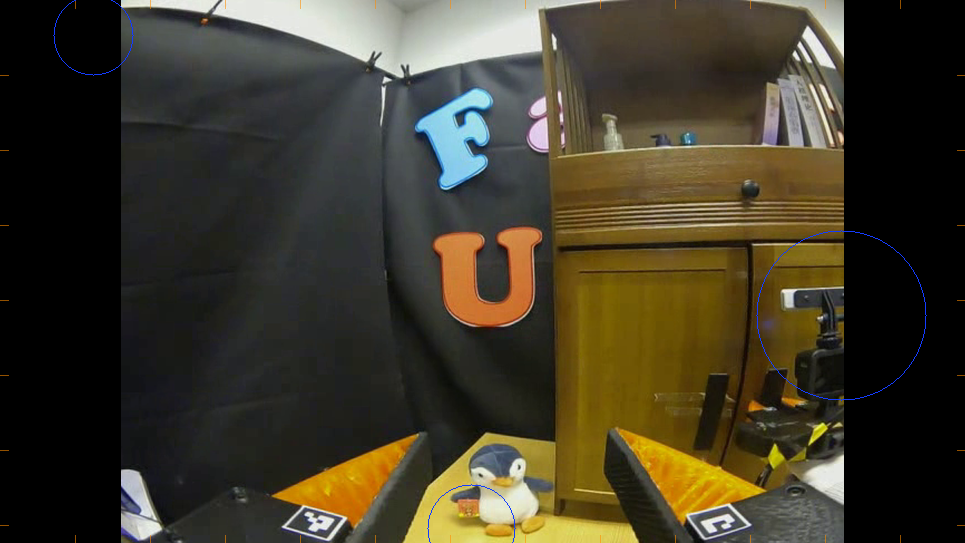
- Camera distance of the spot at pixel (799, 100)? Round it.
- 40 centimeters
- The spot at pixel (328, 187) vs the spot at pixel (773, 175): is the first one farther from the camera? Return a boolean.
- true
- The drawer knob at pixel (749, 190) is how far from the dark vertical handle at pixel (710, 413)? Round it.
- 33 centimeters
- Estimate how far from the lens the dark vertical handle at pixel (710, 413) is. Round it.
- 36 centimeters
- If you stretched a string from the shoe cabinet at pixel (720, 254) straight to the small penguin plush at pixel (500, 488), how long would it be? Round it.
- 52 centimeters
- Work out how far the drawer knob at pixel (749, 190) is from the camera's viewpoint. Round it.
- 33 centimeters
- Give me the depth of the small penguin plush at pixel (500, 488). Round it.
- 48 centimeters
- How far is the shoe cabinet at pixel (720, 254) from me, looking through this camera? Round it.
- 37 centimeters
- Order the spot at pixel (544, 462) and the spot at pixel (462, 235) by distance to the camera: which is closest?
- the spot at pixel (544, 462)
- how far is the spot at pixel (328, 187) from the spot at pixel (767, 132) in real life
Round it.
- 102 centimeters
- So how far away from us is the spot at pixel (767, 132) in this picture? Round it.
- 46 centimeters
